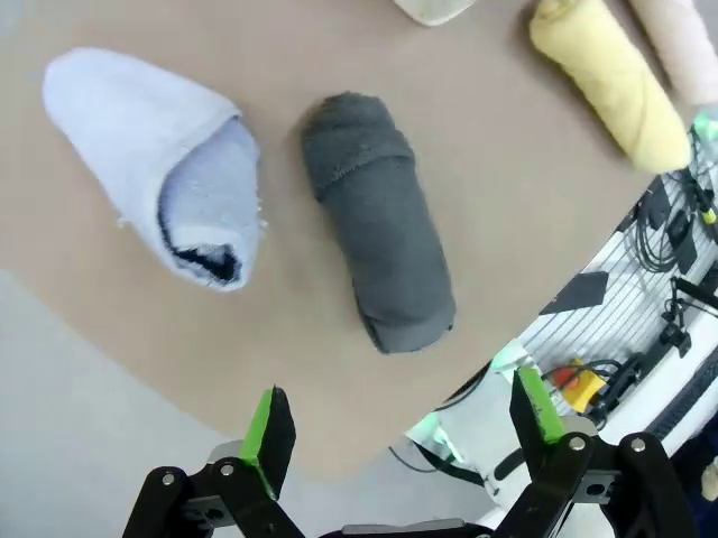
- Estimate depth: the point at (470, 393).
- 59.0 cm
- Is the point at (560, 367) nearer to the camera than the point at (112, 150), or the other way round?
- the point at (112, 150)
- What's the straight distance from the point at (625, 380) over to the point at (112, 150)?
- 87.9 cm
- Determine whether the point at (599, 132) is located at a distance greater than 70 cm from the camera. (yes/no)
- no
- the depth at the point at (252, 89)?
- 29.1 cm
